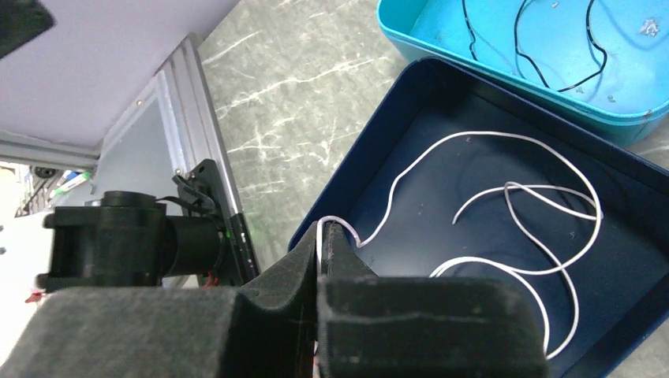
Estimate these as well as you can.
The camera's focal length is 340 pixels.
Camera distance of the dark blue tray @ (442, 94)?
26.9 cm

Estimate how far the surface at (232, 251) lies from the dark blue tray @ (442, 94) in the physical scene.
25.9 cm

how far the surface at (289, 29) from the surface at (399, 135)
19.2 cm

